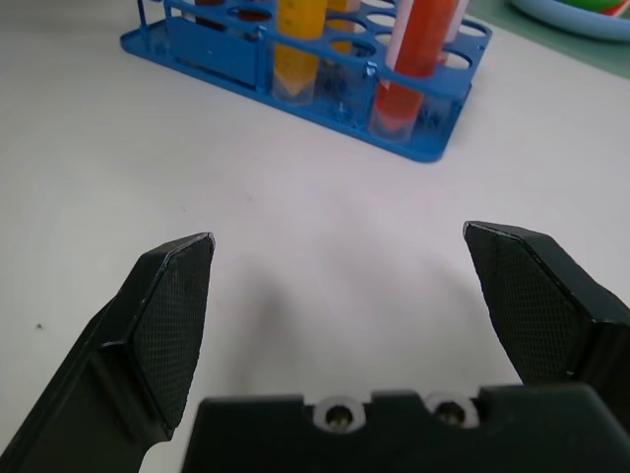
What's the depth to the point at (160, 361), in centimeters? 6.9 cm
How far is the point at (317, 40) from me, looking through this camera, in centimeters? 22.9 cm
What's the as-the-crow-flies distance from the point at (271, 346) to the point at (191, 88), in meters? 0.189 m
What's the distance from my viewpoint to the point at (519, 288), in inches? 3.0 in
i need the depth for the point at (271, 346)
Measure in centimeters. 14.0 cm
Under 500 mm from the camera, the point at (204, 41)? yep
